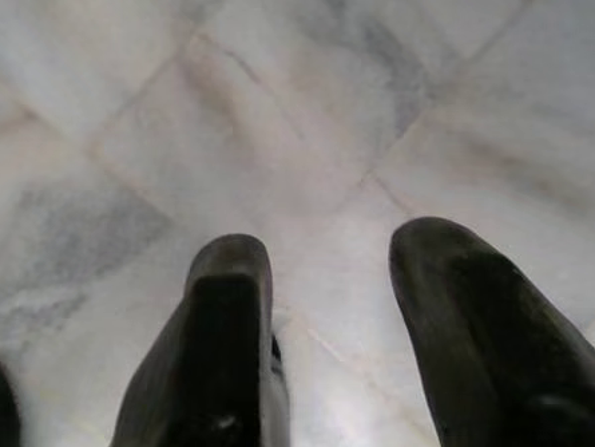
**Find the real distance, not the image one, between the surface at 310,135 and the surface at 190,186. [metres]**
~0.156 m.

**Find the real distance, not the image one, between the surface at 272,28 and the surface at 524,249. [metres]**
~0.406 m.

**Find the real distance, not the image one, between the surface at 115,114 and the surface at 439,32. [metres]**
~0.408 m.

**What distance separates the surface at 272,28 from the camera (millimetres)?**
~670 mm.

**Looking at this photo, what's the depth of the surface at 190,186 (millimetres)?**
~638 mm.

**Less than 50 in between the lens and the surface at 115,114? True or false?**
True.

